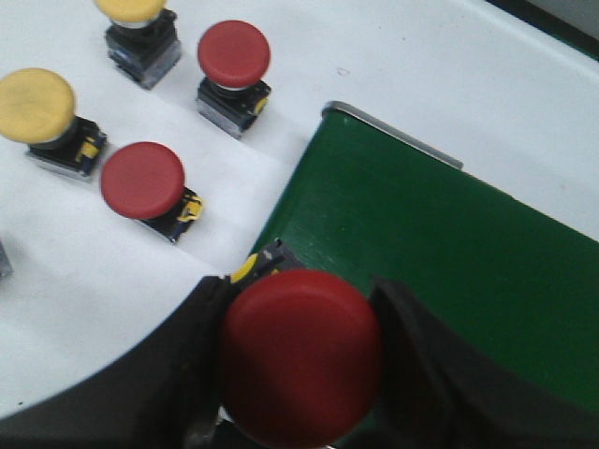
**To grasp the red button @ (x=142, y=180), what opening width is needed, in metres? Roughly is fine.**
Around 0.04 metres.

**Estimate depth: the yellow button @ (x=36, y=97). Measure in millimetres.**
Around 215 millimetres.

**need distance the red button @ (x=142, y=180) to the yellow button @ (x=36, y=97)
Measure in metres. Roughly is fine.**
Around 0.06 metres.

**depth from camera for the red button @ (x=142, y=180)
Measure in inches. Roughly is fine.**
Around 8 inches.

